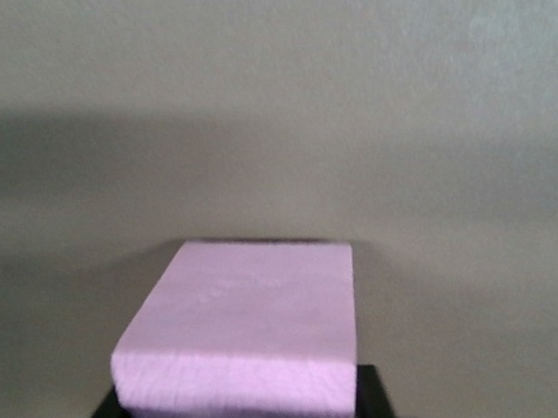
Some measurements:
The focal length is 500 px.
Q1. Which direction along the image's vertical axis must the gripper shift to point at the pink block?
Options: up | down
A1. up

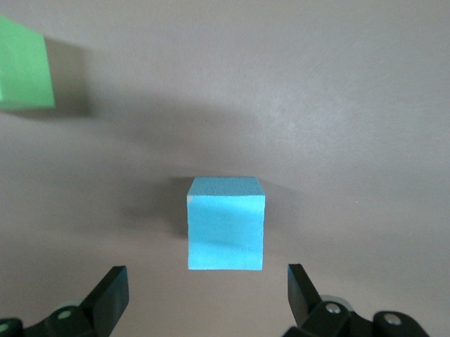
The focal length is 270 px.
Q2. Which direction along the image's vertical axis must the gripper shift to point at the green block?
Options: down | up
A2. up

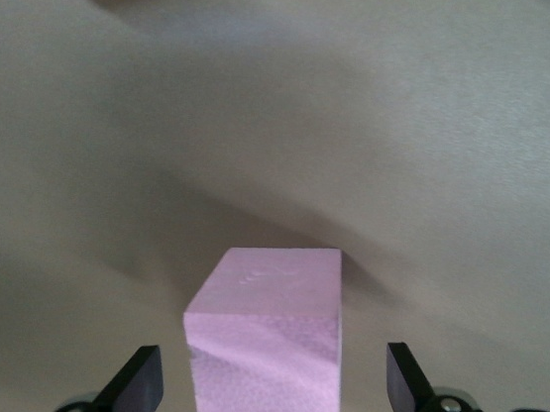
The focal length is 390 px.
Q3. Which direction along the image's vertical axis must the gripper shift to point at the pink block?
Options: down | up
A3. up

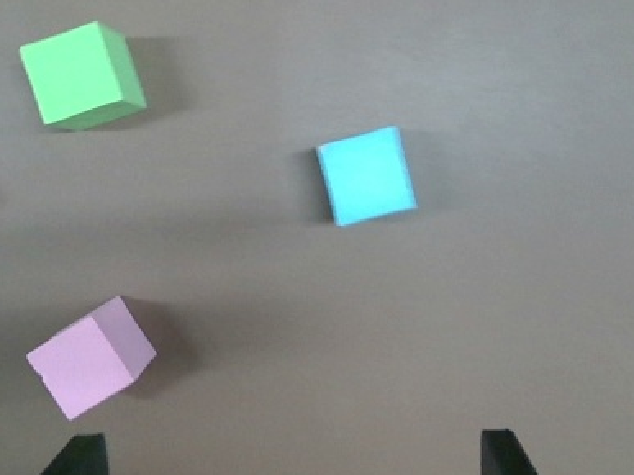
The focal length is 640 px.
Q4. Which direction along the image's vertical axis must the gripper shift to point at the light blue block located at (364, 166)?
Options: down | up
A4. up

